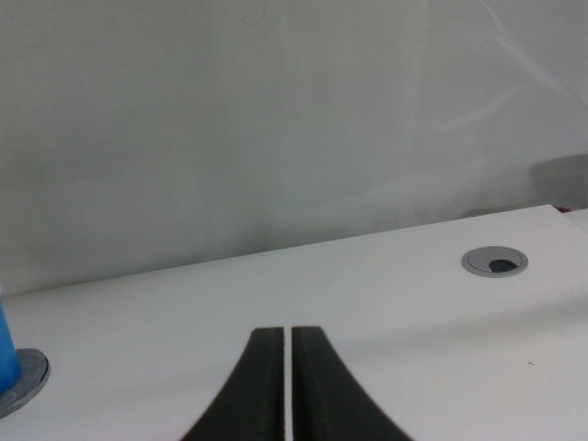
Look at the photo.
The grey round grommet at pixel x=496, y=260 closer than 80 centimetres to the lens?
Yep
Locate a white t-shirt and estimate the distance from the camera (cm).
No white t-shirt in view
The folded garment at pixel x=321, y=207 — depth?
No folded garment visible
